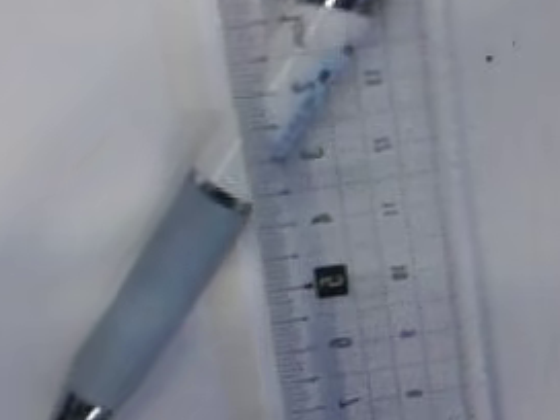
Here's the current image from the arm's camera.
(1) I need to know if pixel 182,266 is closer than 90 mm to the camera.
Solution: no
(2) What's the range from the camera to pixel 79,75, in millimeters? Just the number.
Solution: 165
(3) For this image, determine the depth of pixel 128,258. Measure in millimeters. Just the number.
Solution: 169
(4) What's the camera's distance to pixel 204,31, in millimeters? Just the number.
Solution: 163
(5) Find the distance between pixel 332,371 and the camera. Measure in millimeters. Just the number.
Solution: 162
(6) If I drew a straight line from pixel 79,75 to pixel 182,266, how long would it be, in millimeters? Just the number.
Solution: 35
